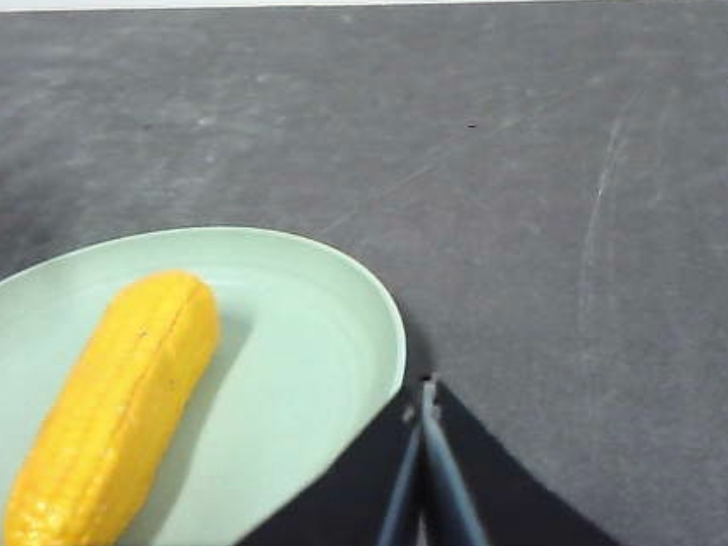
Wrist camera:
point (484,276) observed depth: 37 cm
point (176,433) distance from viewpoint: 30 cm
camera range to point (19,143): 55 cm
